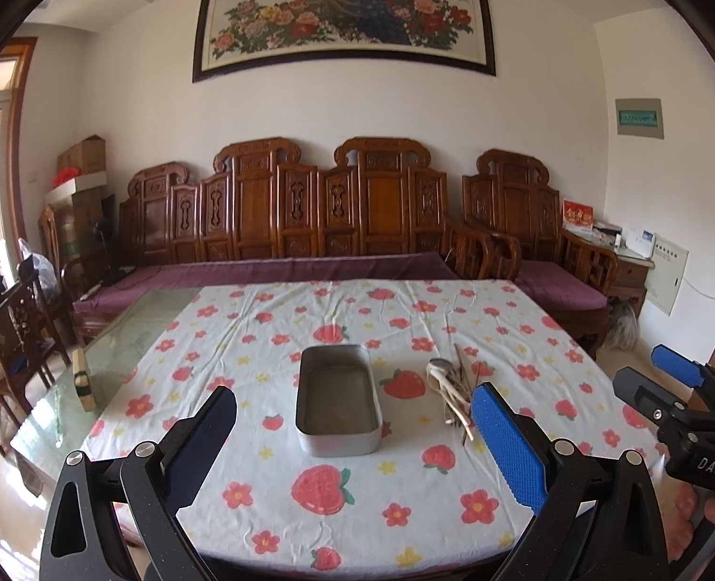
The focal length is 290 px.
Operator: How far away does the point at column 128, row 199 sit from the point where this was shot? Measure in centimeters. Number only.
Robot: 143.9
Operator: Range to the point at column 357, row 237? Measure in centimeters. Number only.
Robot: 154.0
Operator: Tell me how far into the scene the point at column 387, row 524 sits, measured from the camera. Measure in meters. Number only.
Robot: 0.270
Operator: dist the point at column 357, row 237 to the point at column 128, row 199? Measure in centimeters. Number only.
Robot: 157.5
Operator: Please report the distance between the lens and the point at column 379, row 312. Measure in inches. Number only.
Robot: 29.9
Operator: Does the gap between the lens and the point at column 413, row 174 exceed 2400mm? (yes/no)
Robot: No.
